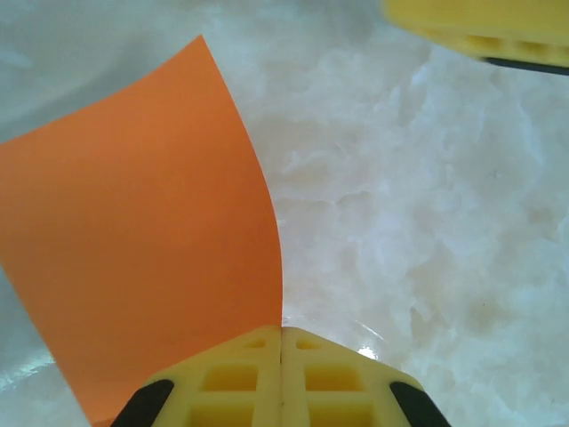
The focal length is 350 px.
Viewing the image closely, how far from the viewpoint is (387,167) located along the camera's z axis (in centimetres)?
17.6

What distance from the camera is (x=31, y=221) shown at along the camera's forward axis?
129 millimetres

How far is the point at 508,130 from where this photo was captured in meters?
0.20

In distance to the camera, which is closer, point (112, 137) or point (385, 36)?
point (112, 137)

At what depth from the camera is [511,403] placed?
181mm

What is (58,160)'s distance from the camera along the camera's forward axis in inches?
5.25

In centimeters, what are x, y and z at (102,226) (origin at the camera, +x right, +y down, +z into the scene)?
(-6.9, 0.4, 13.5)

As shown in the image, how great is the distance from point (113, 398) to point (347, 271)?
109 mm

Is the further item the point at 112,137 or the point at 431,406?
the point at 112,137

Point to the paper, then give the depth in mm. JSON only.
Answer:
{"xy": [152, 248], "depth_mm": 140}

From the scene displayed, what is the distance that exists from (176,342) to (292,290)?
0.05m

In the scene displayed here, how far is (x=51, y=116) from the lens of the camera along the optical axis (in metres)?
0.14

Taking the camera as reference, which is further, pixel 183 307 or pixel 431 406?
pixel 183 307

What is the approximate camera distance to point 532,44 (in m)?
0.09

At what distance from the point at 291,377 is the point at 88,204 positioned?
0.356 ft

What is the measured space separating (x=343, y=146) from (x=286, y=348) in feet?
0.38

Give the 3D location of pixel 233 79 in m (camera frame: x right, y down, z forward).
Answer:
(-0.021, -0.062, 0.158)

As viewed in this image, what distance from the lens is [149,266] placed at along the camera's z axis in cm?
13.9
